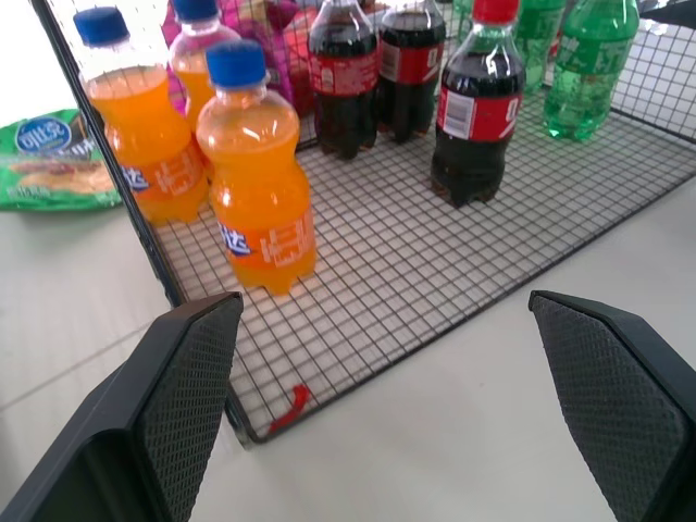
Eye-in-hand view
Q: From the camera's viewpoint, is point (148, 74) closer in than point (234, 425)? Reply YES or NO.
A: NO
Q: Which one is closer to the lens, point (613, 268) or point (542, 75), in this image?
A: point (613, 268)
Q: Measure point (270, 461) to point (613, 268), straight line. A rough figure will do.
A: 27 cm
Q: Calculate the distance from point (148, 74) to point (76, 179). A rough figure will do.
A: 17 cm
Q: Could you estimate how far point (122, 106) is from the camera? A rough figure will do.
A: 28 cm
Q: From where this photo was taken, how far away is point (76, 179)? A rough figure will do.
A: 39 cm
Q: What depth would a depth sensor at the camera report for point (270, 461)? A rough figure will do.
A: 23 cm
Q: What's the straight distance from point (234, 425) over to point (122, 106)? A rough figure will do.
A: 22 cm
